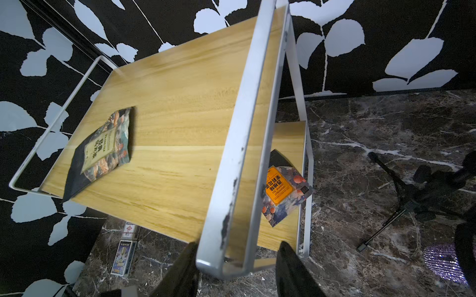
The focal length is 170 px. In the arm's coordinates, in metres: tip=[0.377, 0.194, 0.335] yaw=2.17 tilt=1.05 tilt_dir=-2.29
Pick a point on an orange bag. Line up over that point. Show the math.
Orange bag: at (279, 188)
Spot straight below the gripper: (236, 247)
Gap right in the picture: about 0.005 m
Gap up in the picture: about 0.080 m
Picture right, in the arm's axes = (cos(yaw), sin(yaw)) = (cos(2.17), sin(2.17)) = (-0.564, 0.826)
Picture up, in the arm's axes = (-sin(yaw), cos(yaw)) = (-0.826, -0.564)
Move = gap right * picture right + gap up * picture up = 0.005 * (-0.564, 0.826) + 0.080 * (-0.826, -0.564) = (-0.069, -0.041) m
New position = tip + move = (0.377, 0.194) + (-0.069, -0.041) = (0.308, 0.153) m
Length of the move = sqrt((-0.069)^2 + (-0.041)^2) = 0.080 m
Already lined up (within 0.02 m)? 0.080 >= 0.02, so no
